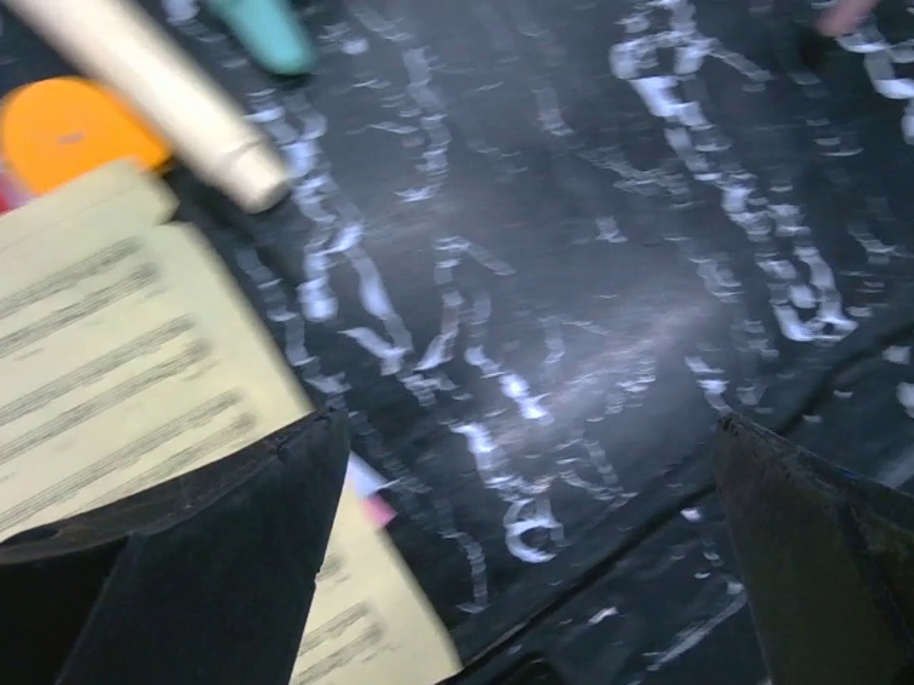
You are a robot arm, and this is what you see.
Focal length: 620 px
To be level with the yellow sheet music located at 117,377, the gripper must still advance 9.1 centimeters.
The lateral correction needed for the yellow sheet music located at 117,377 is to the left.
